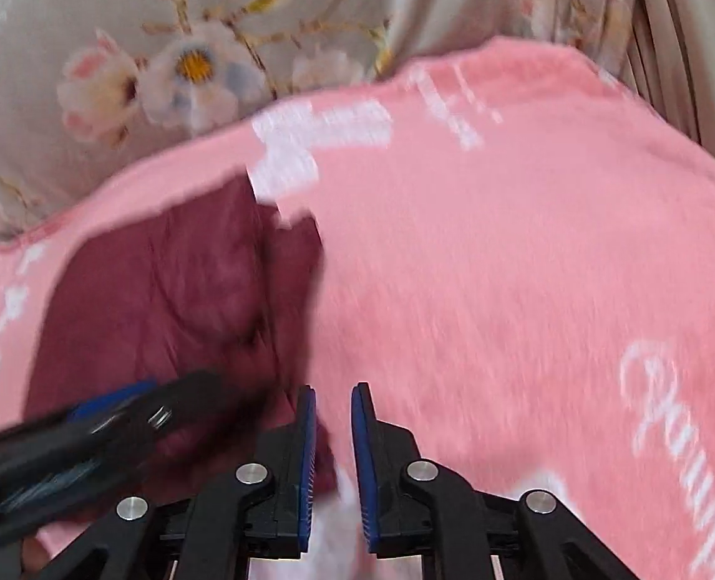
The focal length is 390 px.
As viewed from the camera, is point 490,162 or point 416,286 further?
point 490,162

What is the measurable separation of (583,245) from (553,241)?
26 mm

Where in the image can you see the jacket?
[177, 309]

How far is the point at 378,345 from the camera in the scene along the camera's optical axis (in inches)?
10.45

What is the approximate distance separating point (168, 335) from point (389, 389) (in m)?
0.140

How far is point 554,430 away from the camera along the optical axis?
0.190 metres

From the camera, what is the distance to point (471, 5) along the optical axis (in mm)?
503

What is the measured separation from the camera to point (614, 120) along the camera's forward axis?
0.406 metres

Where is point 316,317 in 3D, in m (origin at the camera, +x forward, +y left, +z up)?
(0.298, 0.032, -0.021)

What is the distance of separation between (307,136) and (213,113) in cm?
21.9

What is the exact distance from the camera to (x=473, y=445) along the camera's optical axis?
0.199 metres

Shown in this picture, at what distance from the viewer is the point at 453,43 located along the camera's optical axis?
1.836 feet

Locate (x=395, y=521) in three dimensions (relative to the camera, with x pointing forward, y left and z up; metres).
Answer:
(0.064, -0.008, -0.044)

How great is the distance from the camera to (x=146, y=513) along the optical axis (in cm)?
5.6

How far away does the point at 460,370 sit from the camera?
0.236 meters

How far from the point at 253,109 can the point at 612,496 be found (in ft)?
2.401

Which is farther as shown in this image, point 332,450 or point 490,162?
point 490,162

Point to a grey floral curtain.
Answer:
[201,10]

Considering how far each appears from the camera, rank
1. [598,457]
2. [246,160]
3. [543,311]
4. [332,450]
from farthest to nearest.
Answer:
[246,160], [543,311], [332,450], [598,457]
